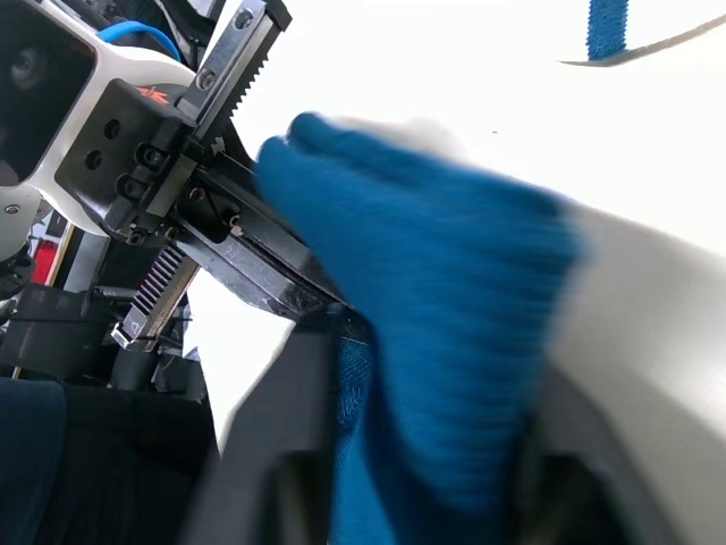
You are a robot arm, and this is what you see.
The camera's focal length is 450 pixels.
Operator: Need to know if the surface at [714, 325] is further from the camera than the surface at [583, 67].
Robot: nope
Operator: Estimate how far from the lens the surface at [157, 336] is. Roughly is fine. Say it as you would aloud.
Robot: six inches
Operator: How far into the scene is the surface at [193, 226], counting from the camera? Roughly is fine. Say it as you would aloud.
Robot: five inches
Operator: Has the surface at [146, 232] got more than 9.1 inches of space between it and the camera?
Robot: nope
